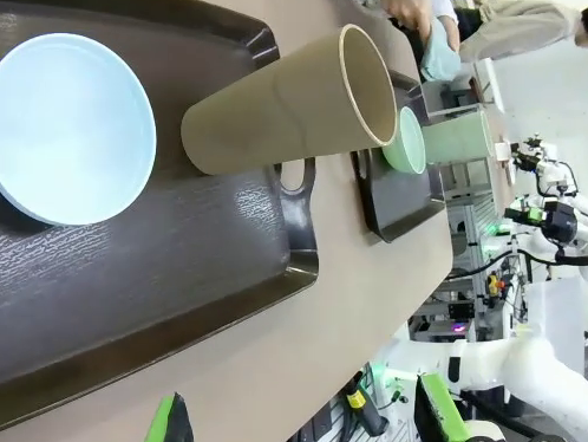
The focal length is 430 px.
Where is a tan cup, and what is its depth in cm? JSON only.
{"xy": [321, 101], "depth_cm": 27.6}
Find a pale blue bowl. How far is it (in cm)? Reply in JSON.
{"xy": [64, 118], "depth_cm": 23.9}
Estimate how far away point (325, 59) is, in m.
0.27
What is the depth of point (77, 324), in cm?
27.3
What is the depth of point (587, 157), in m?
3.29
